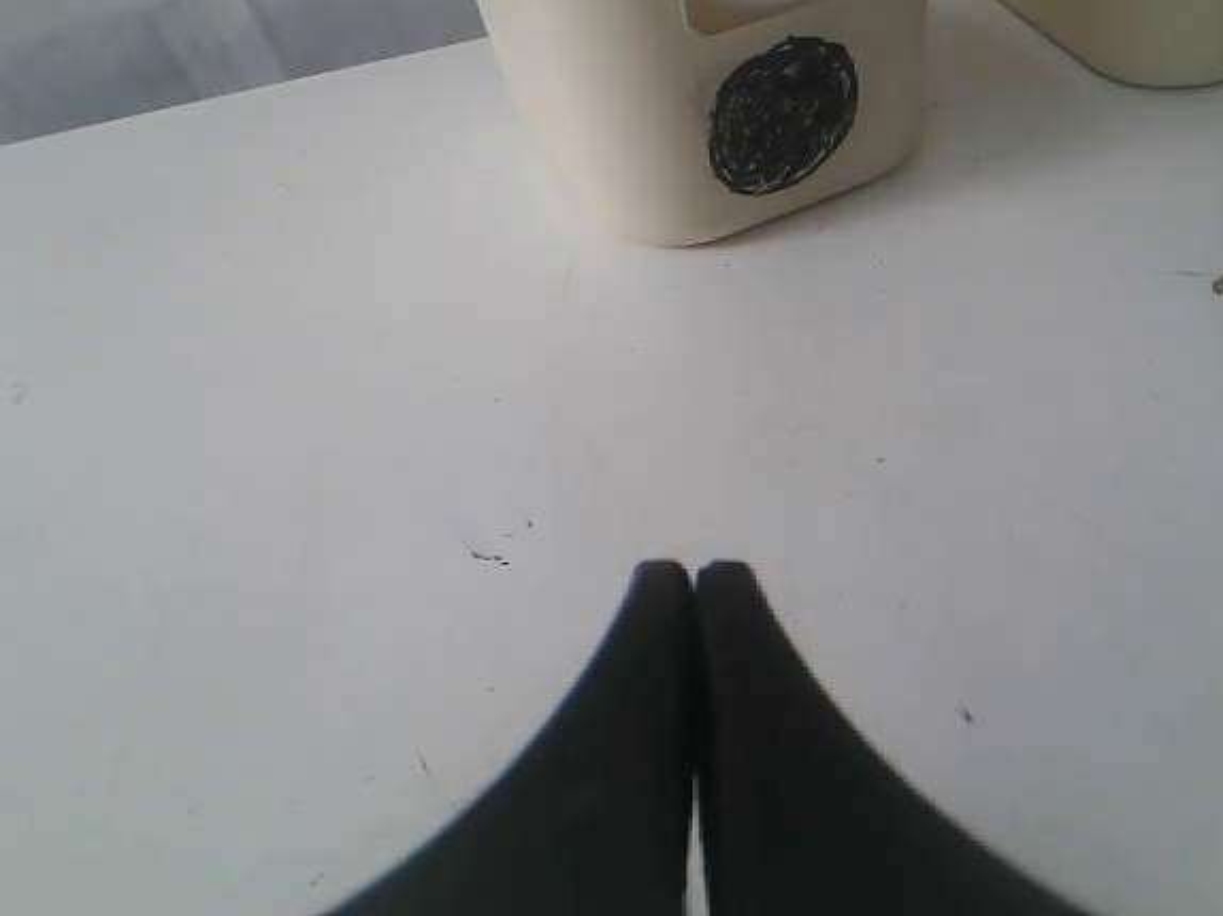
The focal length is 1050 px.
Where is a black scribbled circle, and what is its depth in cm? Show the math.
Pixel: (783, 111)
Opposite edges: (709, 154), (856, 76)
Size in pixels = √((856 − 709)² + (154 − 76)²) = 166 px
Actual size ≈ 6.9 cm
Distance = focal length × actual size ÷ size in pixels = 1050 × 6.9 ÷ 166 = 43.6 cm
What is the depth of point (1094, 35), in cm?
50.2
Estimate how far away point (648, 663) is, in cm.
9.2
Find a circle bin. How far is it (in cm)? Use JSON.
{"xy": [697, 122], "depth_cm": 41.8}
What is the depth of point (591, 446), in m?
0.38
